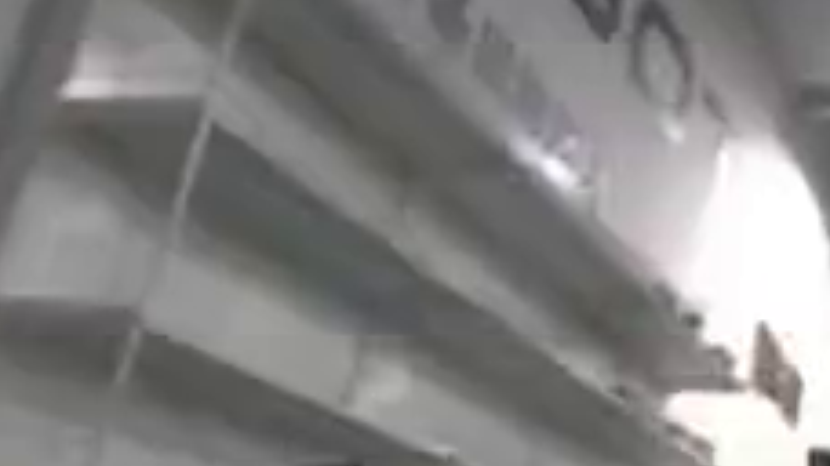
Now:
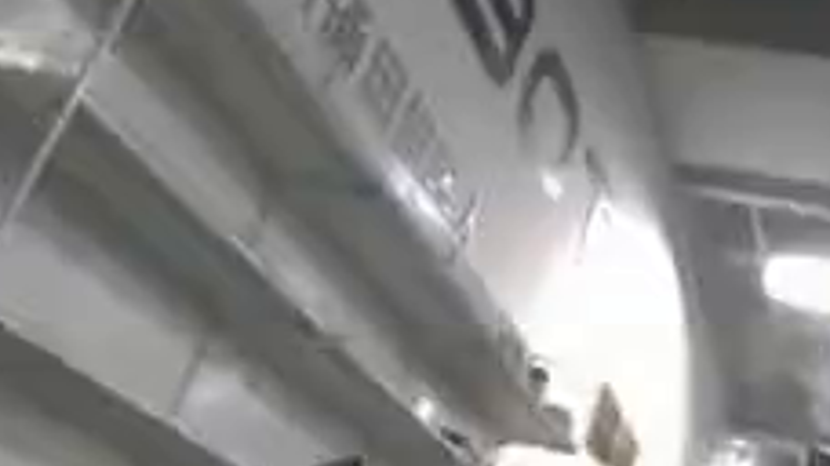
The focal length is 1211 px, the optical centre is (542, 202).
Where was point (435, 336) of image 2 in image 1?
[585, 298]
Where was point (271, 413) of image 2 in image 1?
[439, 392]
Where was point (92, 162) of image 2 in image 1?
[232, 177]
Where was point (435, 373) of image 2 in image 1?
[592, 333]
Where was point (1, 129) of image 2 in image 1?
[143, 160]
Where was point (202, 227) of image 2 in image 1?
[346, 223]
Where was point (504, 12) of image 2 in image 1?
out of view
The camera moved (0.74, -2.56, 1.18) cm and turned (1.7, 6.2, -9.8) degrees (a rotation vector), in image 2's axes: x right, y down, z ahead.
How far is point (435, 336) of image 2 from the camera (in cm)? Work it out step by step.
In image 1: (585, 298)
Lens distortion: small
Corrected for the turn = (585, 298) rotated by (-1.7, -6.2, 9.8) degrees = (434, 329)
Disparity in y = 329 − 336 = -7 px, too small to triangulate
Depth ≈ 400.6 cm
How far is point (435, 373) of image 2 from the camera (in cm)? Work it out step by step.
In image 1: (592, 333)
Lens distortion: small
Corrected for the turn = (592, 333) rotated by (-1.7, -6.2, 9.8) degrees = (435, 365)
Disparity in y = 365 − 373 = -8 px, too small to triangulate
Depth ≈ 425.5 cm
